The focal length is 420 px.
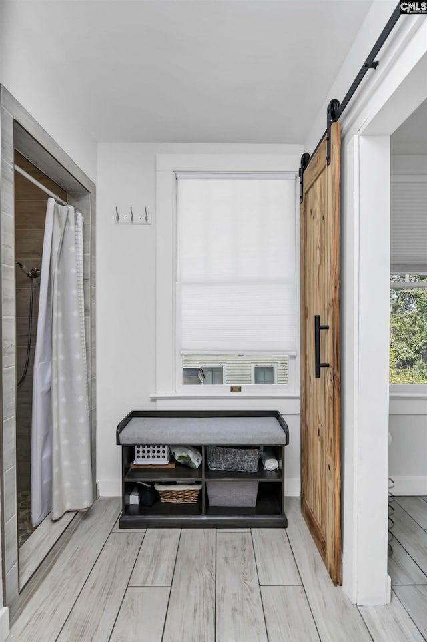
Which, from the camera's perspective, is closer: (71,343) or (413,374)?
(71,343)

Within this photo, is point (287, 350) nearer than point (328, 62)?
No

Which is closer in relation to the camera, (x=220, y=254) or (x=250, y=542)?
(x=250, y=542)

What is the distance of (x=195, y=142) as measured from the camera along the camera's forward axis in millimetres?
2990

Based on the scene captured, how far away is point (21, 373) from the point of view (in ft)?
10.0

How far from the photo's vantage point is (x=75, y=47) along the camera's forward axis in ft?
6.34

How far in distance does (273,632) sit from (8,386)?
1.47m

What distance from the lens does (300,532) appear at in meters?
2.51

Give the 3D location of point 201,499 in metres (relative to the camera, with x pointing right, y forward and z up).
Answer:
(-0.08, 2.69, -1.15)

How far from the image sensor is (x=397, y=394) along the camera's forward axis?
10.1 feet

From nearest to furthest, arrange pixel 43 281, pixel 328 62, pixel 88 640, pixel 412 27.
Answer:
pixel 412 27
pixel 88 640
pixel 328 62
pixel 43 281

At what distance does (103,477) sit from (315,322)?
76.6 inches

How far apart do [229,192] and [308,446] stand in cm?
183

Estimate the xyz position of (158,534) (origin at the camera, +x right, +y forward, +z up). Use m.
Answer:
(-0.33, 2.52, -1.28)

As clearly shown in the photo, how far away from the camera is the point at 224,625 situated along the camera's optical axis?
1.74 metres

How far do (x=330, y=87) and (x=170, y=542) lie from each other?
8.88 ft

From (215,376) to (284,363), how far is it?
20.5 inches

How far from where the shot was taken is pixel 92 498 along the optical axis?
8.72ft

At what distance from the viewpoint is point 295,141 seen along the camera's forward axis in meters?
2.96

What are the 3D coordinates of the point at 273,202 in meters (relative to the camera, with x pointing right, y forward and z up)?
(0.44, 3.04, 0.86)

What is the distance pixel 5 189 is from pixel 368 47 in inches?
62.3

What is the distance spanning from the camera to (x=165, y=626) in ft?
5.69

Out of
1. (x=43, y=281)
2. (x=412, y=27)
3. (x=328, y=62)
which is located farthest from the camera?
(x=43, y=281)
